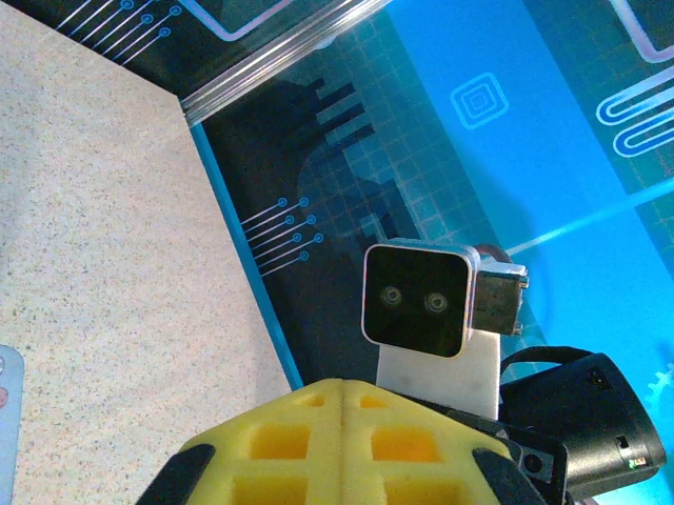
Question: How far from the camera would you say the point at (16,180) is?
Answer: 39.6 centimetres from the camera.

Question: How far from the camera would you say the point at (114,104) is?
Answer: 58.7 centimetres from the camera.

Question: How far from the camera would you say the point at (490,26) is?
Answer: 66.3 centimetres from the camera.

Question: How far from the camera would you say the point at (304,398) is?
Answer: 8.0 centimetres from the camera.

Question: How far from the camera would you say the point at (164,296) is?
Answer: 51.5 centimetres from the camera.

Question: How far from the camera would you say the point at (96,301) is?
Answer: 42.0 centimetres from the camera.

